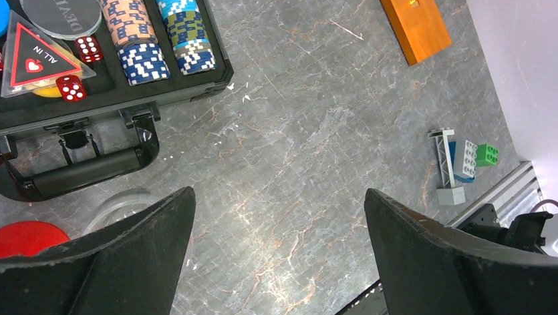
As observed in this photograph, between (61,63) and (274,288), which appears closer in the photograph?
(61,63)

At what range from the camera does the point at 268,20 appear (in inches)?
16.25

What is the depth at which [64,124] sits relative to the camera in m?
0.256

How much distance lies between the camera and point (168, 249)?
0.373 feet

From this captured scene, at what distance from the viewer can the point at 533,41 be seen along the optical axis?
23.39 inches

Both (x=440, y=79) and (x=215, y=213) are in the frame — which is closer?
(x=215, y=213)

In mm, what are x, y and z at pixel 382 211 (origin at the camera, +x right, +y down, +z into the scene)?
(44, 23, 122)

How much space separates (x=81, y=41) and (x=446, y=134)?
21.47 inches

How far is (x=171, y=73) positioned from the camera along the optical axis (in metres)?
0.298

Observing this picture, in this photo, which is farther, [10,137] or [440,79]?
[440,79]

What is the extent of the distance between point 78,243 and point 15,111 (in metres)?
0.238

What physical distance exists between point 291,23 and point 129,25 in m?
0.237

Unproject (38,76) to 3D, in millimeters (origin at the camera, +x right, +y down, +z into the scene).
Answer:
(-207, -70, 250)

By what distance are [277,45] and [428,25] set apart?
316 mm

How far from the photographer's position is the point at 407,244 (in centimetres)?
9.7

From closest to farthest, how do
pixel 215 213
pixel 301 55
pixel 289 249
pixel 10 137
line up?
1. pixel 10 137
2. pixel 215 213
3. pixel 289 249
4. pixel 301 55

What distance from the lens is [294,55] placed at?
425 millimetres

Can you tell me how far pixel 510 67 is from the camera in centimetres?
63.7

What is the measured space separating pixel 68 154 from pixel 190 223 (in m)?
0.214

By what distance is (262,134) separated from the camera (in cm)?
39.1

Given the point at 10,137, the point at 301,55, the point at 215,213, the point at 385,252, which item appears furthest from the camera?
the point at 301,55

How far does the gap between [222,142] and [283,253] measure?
16.8 centimetres

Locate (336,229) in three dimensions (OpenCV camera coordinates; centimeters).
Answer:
(8.5, 10.7, 42.6)
